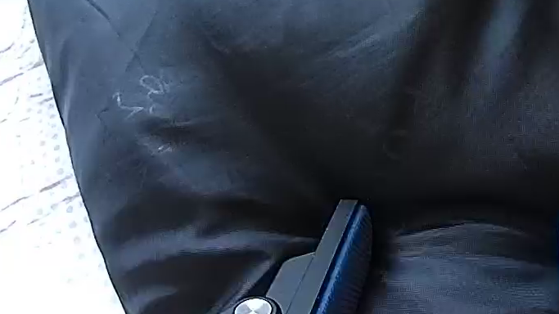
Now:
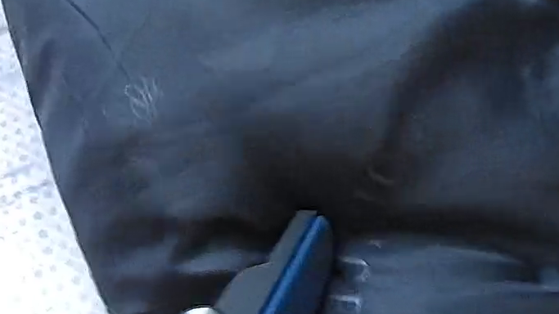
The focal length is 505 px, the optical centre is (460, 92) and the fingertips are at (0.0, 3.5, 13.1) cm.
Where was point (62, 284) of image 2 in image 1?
[96, 288]
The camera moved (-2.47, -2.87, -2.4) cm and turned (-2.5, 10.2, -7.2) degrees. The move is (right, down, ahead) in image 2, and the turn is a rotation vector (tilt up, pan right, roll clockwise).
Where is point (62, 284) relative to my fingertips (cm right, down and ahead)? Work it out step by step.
Same point in image 1: (96, 288)
Lens distortion: too large to triangulate
Depth ≈ 12.1 cm
Right of the camera ≈ -13.4 cm
Down from the camera ≈ 6.5 cm
Offset = (right, down, depth) - fingertips = (-13.4, 6.5, 12.1) - (0.0, 3.5, 13.1) = (-13.4, 3.0, -1.0) cm
Between the fingers? no
